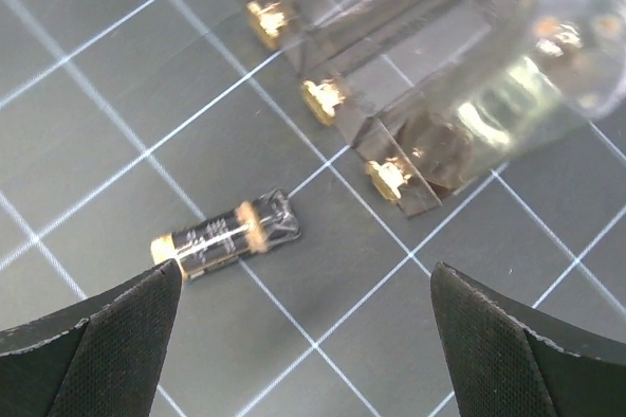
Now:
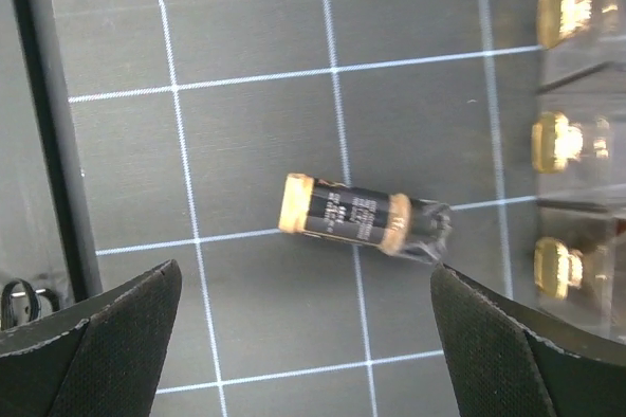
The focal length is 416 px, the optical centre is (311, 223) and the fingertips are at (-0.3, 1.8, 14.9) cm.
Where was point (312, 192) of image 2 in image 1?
[173, 241]
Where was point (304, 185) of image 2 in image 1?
[164, 241]
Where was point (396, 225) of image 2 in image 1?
[249, 227]
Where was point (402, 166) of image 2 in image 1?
[240, 187]
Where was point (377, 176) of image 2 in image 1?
[223, 203]
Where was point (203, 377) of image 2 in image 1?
out of view
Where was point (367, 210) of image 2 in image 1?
[220, 228]
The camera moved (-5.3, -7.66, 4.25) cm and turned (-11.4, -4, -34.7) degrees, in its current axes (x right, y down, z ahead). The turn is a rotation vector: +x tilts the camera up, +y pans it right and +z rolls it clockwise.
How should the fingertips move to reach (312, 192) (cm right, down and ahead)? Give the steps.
In image 1: (173, 241)
Lens distortion: small
With the camera's turn undone = (173, 241) rotated by (11.4, 4, 34.7) degrees = (238, 88)
Parallax in y = 88 - 192 = -104 px
Pixels from centre = 88 - 223 = -135 px
Depth = (focal length * move down - pixels from centre * move ahead) / parallax = (416 * (-7.66) - (-135) * 4.25) / (-104) = (-3186.56 - (-573.75)) / (-104) = -2612.81 / (-104) = 25.1 cm
Right of the camera = (x - centre x) * depth / focal length = (312 - 311) * 25.1 / 416 = 0.1 cm
Down from the camera = (y - centre y) * depth / focal length = (192 - 223) * 25.1 / 416 = -1.9 cm
From the fingertips = (right, down, depth) - fingertips = (0.1, -1.9, 25.1) - (-0.3, 1.8, 14.9) = (0.4, -3.7, 10.2) cm
Between the fingers? no
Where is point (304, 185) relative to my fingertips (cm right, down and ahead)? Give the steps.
In image 1: (164, 241)
Lens distortion: small
With the camera's turn undone = (164, 241) rotated by (11.4, 4, 34.7) degrees = (231, 83)
Parallax in y = 83 - 185 = -102 px
Pixels from centre = 83 - 223 = -140 px
Depth = (focal length * move down - pixels from centre * move ahead) / parallax = (416 * (-7.66) - (-140) * 4.25) / (-102) = (-3186.56 - (-595)) / (-102) = -2591.56 / (-102) = 25.4 cm
Right of the camera = (x - centre x) * depth / focal length = (304 - 311) * 25.4 / 416 = -0.4 cm
Down from the camera = (y - centre y) * depth / focal length = (185 - 223) * 25.4 / 416 = -2.3 cm
From the fingertips = (right, down, depth) - fingertips = (-0.4, -2.3, 25.4) - (-0.3, 1.8, 14.9) = (-0.1, -4.1, 10.5) cm
Between the fingers? no
